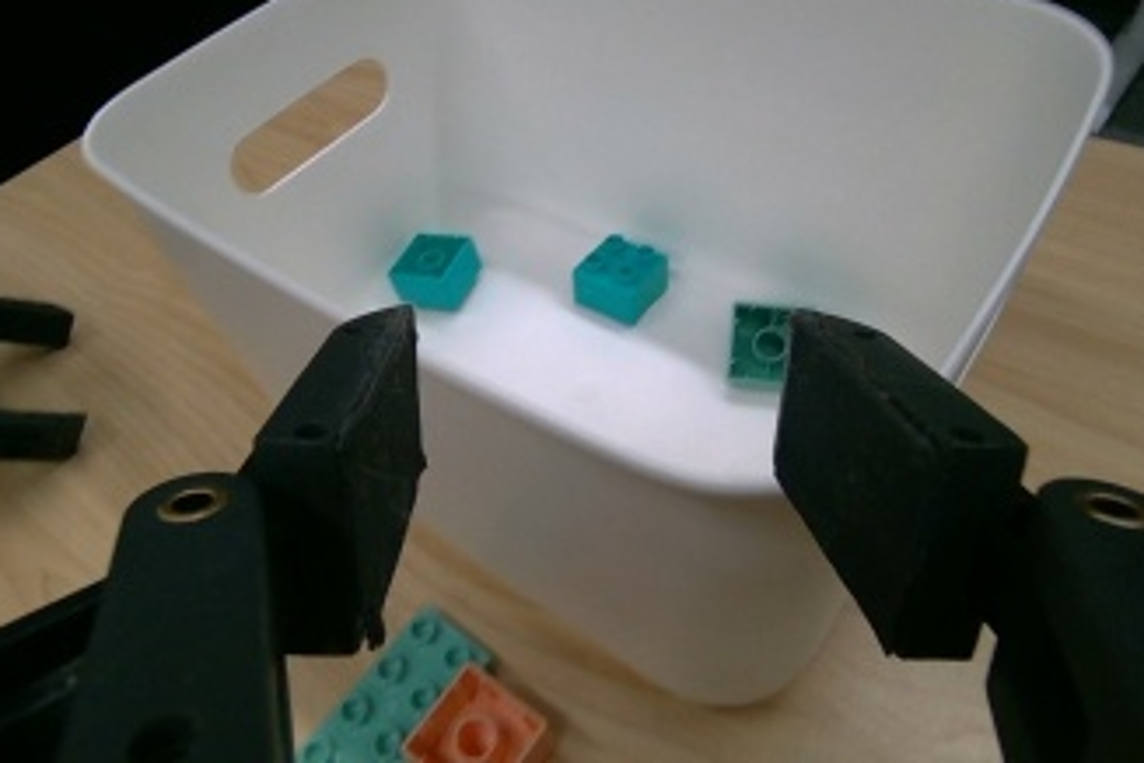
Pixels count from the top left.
For the teal block at <624, 267>, the width is 3.7cm.
